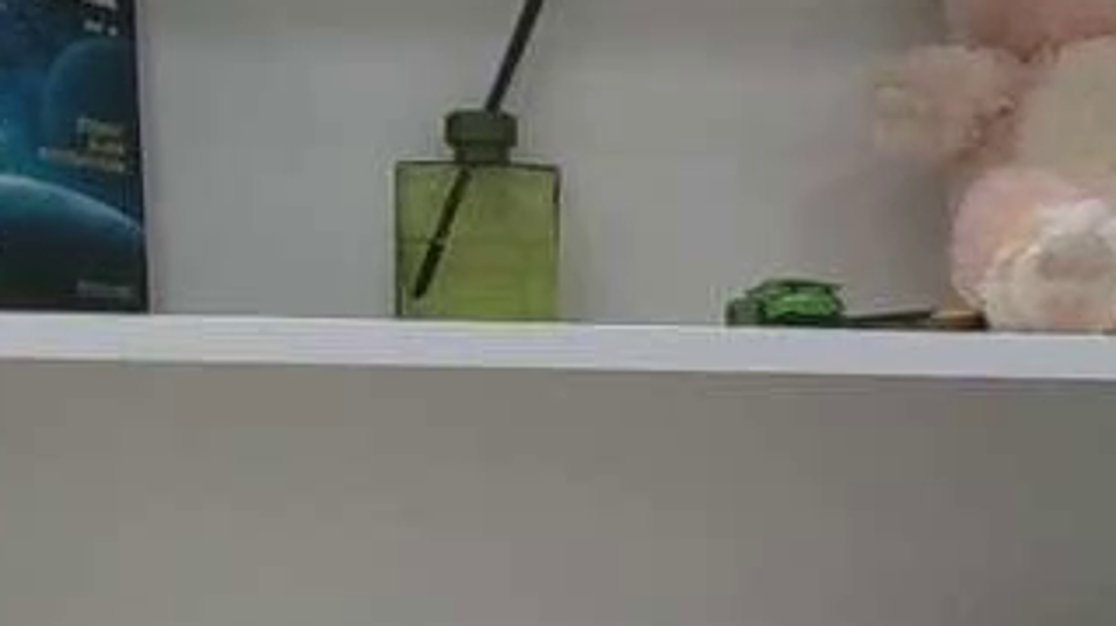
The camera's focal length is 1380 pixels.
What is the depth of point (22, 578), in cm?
78.7
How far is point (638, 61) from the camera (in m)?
0.779
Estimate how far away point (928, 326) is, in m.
0.636
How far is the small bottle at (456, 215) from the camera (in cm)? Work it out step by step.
True size: about 8.6 cm
Edge pixels: (397, 215), (558, 215)
Apparent size = 558 - 397 = 161 px
Depth = focal length * true size / apparent size = 1380 * 8.6 / 161 = 73.7 cm
